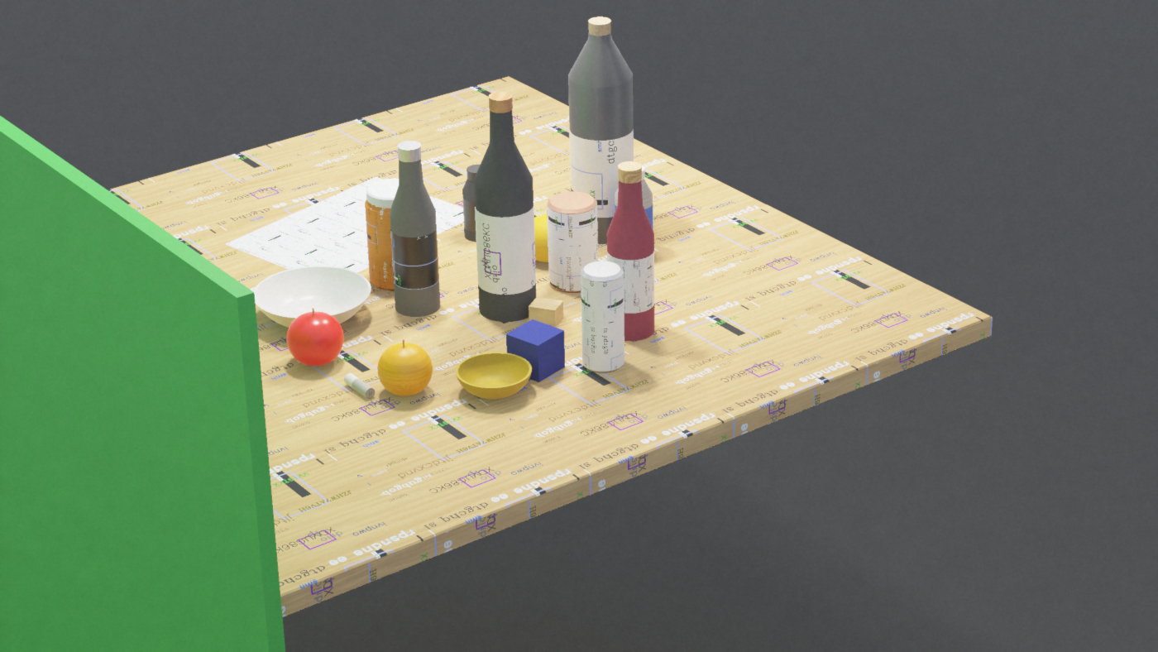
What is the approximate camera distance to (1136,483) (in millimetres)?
4442

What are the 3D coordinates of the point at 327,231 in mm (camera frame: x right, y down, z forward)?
(-354, -133, 3534)

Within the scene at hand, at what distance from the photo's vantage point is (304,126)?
5.986 m

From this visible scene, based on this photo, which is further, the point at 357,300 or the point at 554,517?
the point at 554,517

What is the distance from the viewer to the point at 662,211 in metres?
3.573

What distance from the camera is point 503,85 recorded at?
401.6 centimetres

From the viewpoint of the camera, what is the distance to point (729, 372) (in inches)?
123.52

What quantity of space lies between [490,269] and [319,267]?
25.0 centimetres

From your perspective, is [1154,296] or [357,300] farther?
[1154,296]

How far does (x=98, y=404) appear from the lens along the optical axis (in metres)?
2.914

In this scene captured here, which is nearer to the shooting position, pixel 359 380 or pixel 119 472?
pixel 119 472

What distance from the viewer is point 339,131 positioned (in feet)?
12.654

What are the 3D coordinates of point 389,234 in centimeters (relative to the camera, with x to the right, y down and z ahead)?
(-25.1, -12.1, 331.6)

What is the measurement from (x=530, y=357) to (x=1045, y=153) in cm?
290.6

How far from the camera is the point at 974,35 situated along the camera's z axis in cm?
644.1

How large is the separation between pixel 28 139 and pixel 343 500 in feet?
1.815

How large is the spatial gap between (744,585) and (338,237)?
105.6 centimetres
